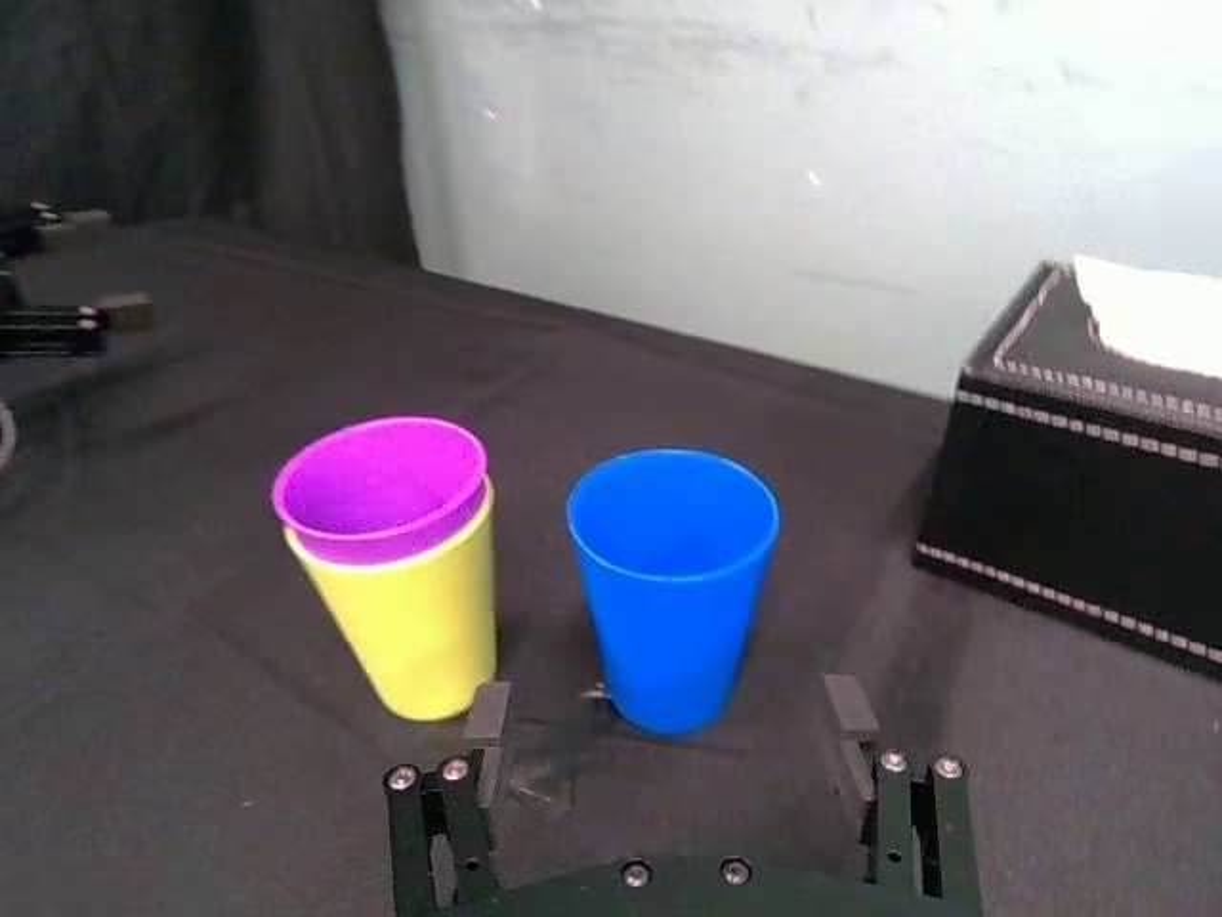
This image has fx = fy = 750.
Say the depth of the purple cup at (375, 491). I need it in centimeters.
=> It's about 26.3 centimeters away.
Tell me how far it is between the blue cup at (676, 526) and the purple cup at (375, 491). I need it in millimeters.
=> That's roughly 107 millimeters.
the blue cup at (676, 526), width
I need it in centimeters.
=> About 5.5 centimeters across.
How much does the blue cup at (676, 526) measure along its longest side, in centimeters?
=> Roughly 9.2 centimeters at its longest.
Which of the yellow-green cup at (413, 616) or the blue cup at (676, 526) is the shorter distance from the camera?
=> That would be the yellow-green cup.
